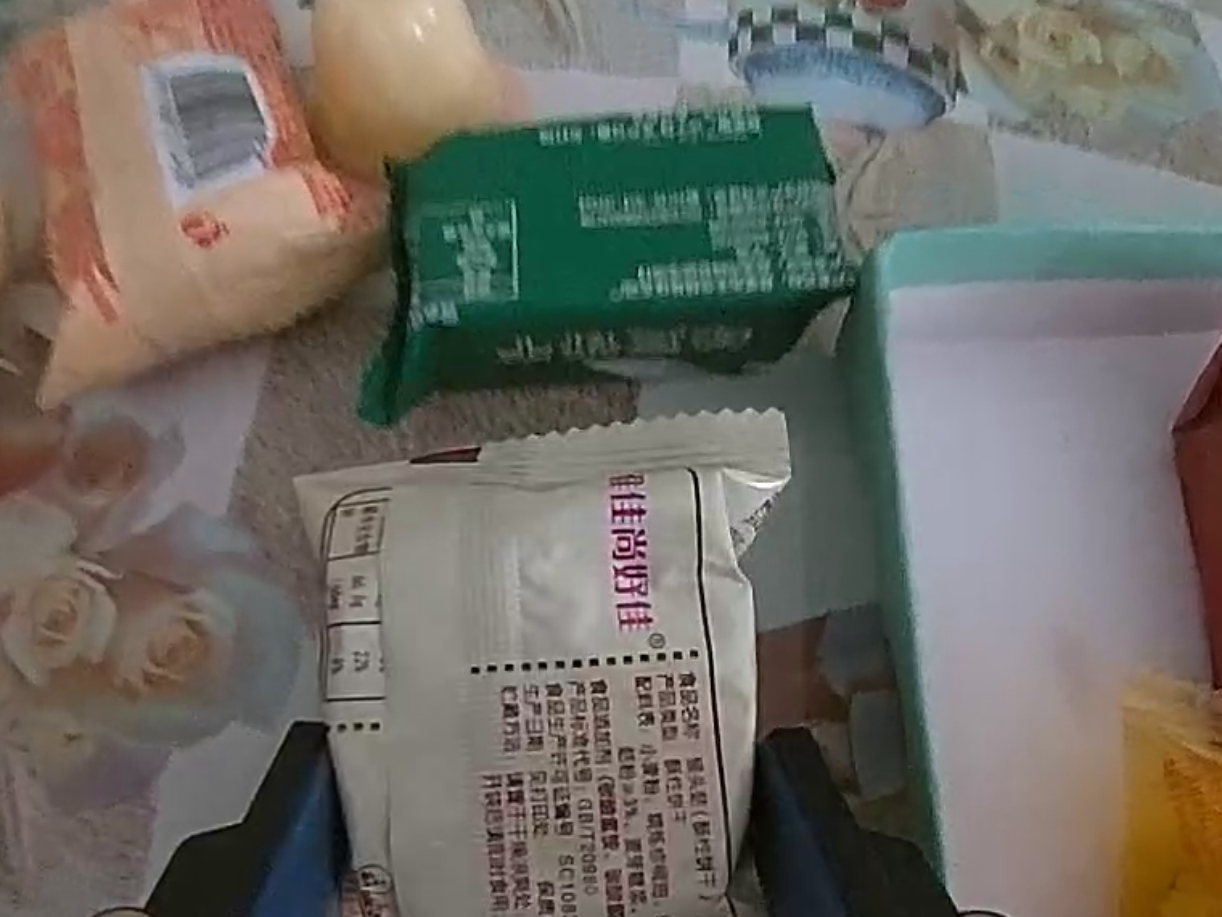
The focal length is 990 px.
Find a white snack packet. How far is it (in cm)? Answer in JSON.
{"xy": [534, 612], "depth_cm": 11.3}
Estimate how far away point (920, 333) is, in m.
0.158
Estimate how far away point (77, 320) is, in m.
0.147
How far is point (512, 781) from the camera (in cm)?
10.8
